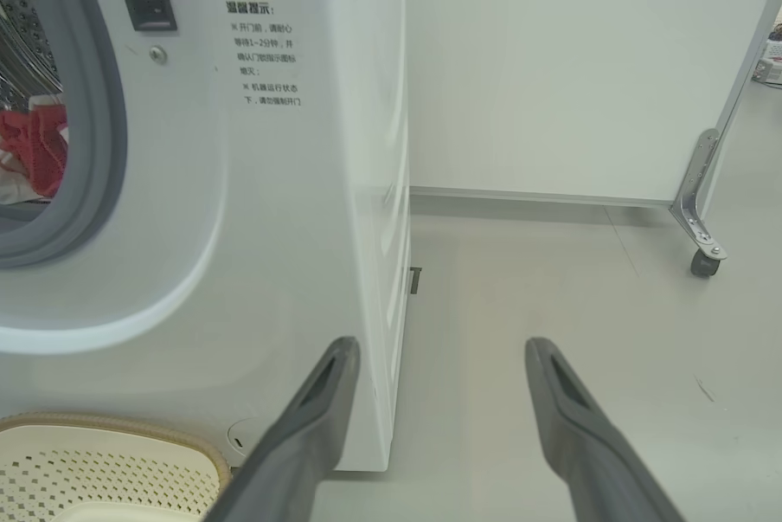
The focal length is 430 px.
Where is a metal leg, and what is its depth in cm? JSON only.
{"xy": [685, 209], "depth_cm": 86.3}
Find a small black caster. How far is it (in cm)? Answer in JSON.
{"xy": [704, 265], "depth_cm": 78.1}
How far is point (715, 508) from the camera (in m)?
0.47
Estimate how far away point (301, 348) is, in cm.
32.8
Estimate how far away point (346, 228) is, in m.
0.25
